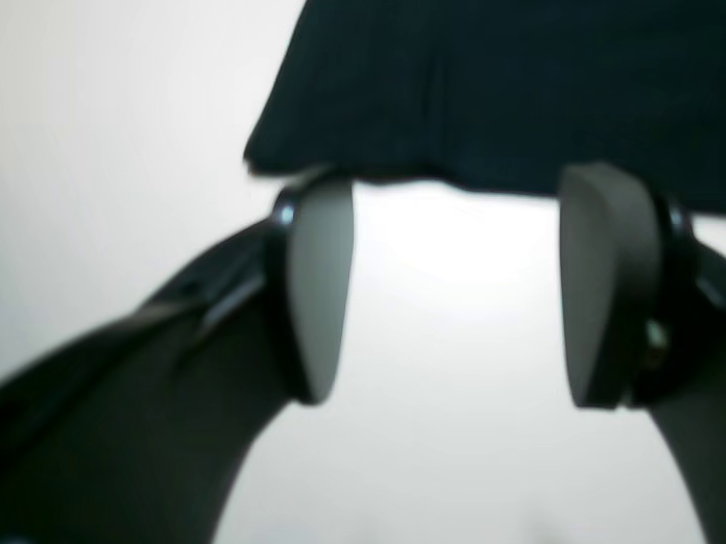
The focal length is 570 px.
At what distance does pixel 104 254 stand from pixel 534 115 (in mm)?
191

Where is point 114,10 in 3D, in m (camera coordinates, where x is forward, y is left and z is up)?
(0.318, 0.129, 0.139)

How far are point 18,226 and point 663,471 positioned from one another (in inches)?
10.96

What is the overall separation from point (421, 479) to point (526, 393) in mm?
45

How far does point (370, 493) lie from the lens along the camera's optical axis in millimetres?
194

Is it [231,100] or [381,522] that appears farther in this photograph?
[231,100]

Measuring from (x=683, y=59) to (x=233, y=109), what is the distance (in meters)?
0.205

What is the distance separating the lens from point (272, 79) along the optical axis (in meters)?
0.273

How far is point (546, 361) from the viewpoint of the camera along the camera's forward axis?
19.3 centimetres

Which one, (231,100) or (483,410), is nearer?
(483,410)

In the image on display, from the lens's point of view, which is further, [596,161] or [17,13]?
[17,13]

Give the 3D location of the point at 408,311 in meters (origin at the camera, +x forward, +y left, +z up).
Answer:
(0.214, -0.018, -0.014)

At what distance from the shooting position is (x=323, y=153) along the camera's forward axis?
25.0 cm

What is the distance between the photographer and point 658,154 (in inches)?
8.30

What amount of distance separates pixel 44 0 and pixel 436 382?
0.303m

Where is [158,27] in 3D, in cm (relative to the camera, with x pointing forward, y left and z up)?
(30.5, 10.3, 12.6)

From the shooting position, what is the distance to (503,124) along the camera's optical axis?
0.769ft

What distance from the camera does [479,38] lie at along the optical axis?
255mm

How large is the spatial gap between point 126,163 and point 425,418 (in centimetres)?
17.9

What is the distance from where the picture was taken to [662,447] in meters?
0.173

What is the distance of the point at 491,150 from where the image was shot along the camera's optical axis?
231 millimetres
